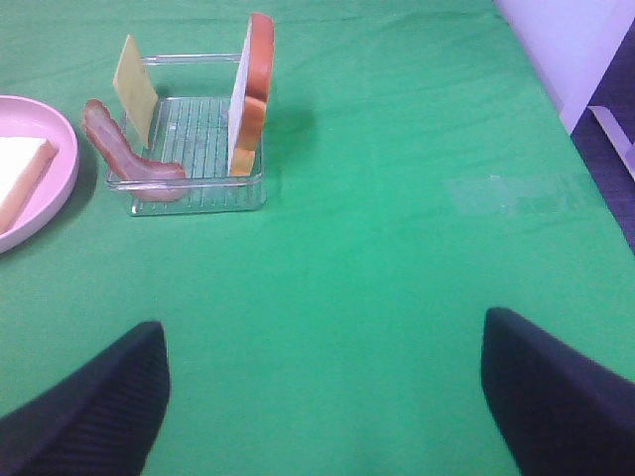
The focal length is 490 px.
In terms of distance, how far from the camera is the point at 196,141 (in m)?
0.52

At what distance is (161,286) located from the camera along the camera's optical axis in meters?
0.41

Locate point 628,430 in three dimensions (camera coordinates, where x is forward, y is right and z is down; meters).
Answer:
(0.069, 0.043, 0.029)

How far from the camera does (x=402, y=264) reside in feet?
1.39

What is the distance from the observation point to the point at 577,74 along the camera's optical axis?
570 mm

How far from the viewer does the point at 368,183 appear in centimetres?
48.3

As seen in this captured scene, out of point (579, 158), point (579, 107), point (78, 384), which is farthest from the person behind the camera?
point (579, 107)

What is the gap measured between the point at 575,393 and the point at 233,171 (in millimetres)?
393

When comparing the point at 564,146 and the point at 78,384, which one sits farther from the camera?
the point at 564,146

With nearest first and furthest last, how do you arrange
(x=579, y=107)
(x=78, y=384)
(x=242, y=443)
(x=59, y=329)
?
(x=78, y=384), (x=242, y=443), (x=59, y=329), (x=579, y=107)

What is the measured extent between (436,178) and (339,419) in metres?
0.25

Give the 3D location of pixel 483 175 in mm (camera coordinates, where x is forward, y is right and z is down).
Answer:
(495, 165, -45)

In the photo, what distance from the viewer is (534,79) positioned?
1.956ft

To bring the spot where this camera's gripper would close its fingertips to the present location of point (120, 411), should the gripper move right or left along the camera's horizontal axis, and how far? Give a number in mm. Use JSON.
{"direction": "left", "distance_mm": 37}

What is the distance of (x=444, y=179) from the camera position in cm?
49.0

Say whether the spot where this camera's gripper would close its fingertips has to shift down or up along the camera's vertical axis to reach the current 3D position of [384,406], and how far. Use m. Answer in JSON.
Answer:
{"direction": "down", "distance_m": 0.099}

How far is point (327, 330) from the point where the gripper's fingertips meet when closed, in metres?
0.27

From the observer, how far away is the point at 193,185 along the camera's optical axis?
0.43 m

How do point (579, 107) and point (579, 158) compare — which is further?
point (579, 107)

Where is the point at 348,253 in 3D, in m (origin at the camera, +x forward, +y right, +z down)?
(0.431, 0.027, 0.029)

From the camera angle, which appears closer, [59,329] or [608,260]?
[59,329]

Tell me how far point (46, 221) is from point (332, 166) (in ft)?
0.86

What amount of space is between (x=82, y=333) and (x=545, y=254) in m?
0.38

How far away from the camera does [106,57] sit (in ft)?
1.98

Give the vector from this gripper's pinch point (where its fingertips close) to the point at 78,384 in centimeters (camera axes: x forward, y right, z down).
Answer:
(-3.3, -4.2, -0.3)

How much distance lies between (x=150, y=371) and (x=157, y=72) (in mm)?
545

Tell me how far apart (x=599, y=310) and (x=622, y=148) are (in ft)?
4.53
